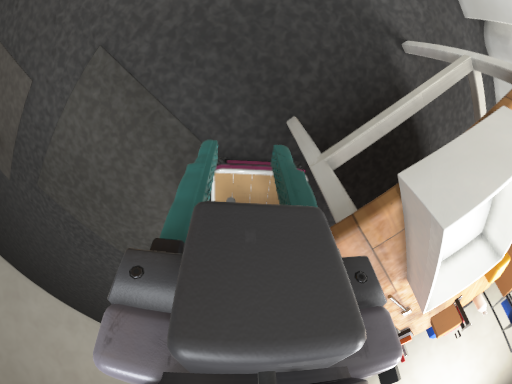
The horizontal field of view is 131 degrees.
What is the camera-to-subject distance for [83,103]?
0.940 m

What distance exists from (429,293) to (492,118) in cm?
40.1

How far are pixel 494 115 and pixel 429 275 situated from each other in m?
0.360

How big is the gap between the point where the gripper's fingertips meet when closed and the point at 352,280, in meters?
0.126

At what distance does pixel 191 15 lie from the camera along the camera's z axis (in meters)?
0.777

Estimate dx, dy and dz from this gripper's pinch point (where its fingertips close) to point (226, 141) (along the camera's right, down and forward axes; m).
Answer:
(-0.151, -0.243, 1.018)

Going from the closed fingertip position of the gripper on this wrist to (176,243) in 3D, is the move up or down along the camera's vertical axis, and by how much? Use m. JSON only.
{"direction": "down", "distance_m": 0.048}

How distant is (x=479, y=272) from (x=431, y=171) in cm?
51.3

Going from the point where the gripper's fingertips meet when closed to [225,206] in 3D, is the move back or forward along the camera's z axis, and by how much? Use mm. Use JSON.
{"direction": "back", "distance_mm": 116}

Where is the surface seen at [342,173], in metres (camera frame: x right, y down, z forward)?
(0.549, -0.117, 1.346)

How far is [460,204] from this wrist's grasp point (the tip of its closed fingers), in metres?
0.305

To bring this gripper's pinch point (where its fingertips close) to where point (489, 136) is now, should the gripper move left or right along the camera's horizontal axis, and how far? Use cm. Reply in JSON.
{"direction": "right", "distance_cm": 43.0}

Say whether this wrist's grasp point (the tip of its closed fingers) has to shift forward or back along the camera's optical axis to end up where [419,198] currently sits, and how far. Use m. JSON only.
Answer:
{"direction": "forward", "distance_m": 0.110}

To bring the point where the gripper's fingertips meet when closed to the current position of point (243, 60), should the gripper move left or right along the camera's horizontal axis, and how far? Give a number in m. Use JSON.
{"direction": "left", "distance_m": 0.051}

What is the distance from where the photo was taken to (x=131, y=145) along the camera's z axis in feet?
3.714

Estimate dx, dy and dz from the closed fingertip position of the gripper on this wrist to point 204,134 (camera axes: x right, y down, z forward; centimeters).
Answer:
(-26.7, -27.8, 98.4)

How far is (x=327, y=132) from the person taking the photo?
1178mm

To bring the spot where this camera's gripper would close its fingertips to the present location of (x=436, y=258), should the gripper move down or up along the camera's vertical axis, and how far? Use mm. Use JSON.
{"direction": "down", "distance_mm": 140}

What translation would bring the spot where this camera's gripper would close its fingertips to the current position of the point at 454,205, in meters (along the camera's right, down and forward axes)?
(0.288, 0.049, 0.062)

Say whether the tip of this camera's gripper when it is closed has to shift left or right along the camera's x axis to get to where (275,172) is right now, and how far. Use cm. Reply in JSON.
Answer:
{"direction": "right", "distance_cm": 2.1}
